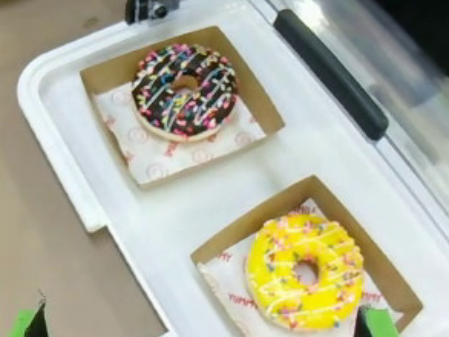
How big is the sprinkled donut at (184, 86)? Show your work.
Physical span ≈ 9.0 cm
Opposite edges: (132, 92), (236, 92)
Apparent span = 236 - 132 = 104 px
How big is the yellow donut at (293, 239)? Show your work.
Physical span ≈ 9.0 cm
Opposite edges: (247, 271), (362, 271)
Apparent span = 362 - 247 = 115 px
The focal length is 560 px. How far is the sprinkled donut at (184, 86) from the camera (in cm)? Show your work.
Depth = focal length × physical span / apparent span = 560 × 9.0 / 104 = 48.5 cm
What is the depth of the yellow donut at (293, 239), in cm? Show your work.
Depth = focal length × physical span / apparent span = 560 × 9.0 / 115 = 43.8 cm
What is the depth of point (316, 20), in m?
0.33
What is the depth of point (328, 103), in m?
0.52
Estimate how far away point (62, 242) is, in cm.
44.4
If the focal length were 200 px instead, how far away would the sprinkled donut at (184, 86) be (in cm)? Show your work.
Depth = focal length × physical span / apparent span = 200 × 9.0 / 104 = 17.3 cm
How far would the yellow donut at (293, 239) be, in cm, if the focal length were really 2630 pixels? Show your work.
Depth = focal length × physical span / apparent span = 2630 × 9.0 / 115 = 205.8 cm
